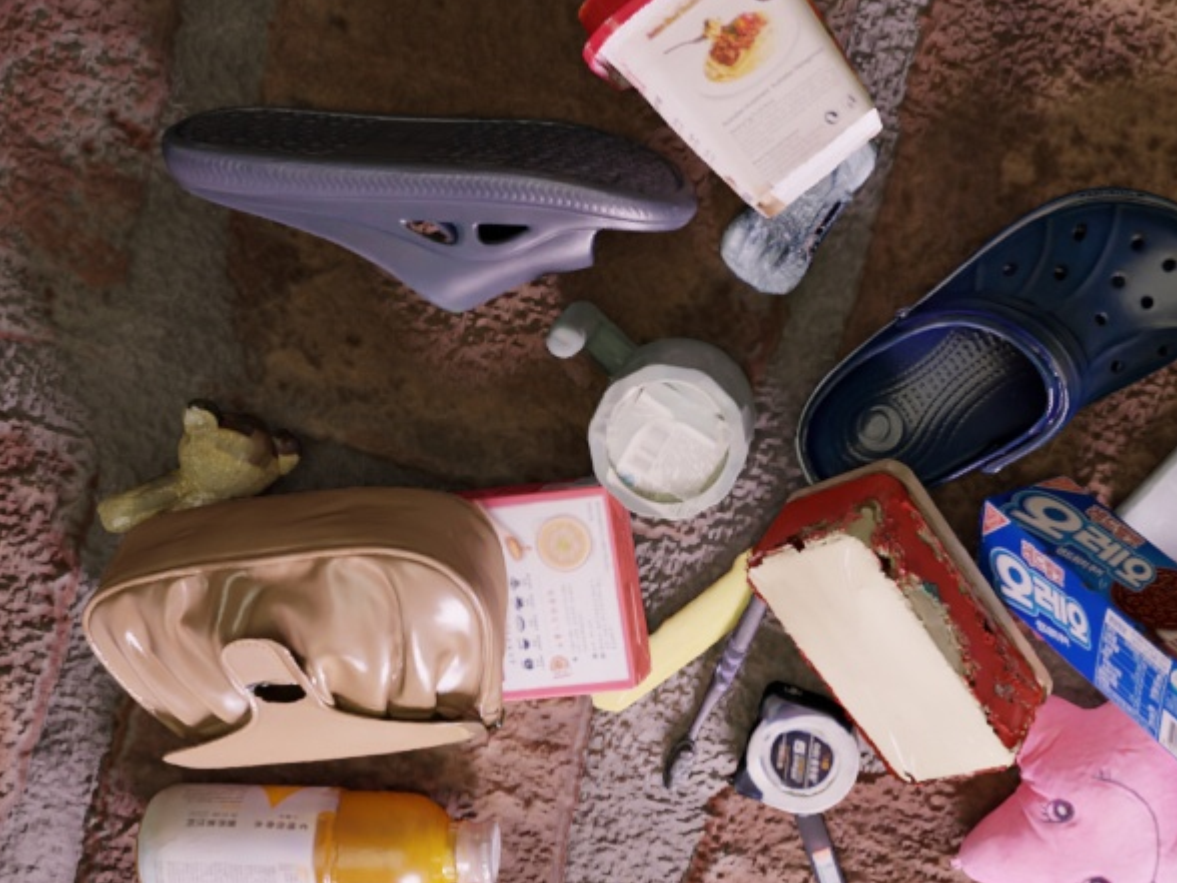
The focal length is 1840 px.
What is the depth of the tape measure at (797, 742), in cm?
102.6
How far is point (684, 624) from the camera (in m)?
1.008
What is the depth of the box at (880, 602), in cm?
95.9
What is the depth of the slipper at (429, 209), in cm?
93.1
